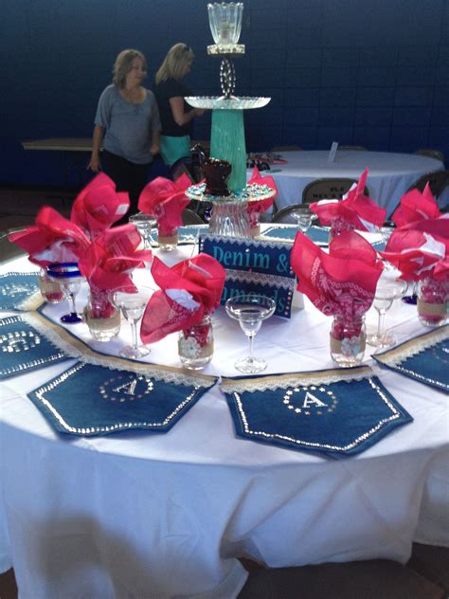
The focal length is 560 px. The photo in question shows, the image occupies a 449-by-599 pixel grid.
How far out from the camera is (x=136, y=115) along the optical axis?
4.23m

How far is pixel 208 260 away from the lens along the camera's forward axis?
1.22 metres

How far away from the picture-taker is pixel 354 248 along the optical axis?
4.03 feet

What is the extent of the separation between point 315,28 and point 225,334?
19.1 ft

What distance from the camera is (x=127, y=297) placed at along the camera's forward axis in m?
1.25

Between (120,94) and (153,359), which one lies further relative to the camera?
(120,94)

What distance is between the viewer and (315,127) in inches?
256

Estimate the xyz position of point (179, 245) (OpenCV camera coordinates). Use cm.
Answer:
(-16, -19, 203)

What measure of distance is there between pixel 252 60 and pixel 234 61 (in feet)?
0.69

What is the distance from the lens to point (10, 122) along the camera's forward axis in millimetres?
7441

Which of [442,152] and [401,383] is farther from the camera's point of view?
[442,152]

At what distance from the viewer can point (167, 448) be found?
3.04 ft

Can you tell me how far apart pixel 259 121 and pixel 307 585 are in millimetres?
6238

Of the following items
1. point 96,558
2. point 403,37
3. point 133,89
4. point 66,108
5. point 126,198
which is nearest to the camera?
point 96,558

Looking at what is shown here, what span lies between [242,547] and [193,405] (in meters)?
0.26

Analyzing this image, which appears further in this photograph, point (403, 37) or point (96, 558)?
point (403, 37)

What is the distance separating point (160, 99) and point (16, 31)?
3.86 meters

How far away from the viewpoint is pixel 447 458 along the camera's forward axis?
0.97 metres

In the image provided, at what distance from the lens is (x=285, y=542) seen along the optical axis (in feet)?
3.12

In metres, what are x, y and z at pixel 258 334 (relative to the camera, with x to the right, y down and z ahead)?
(0.08, 0.08, 1.35)

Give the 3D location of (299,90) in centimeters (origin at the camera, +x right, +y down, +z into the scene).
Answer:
(87, -240, 643)

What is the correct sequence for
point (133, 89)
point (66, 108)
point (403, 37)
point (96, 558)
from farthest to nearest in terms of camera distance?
point (66, 108)
point (403, 37)
point (133, 89)
point (96, 558)

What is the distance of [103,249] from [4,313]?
40cm
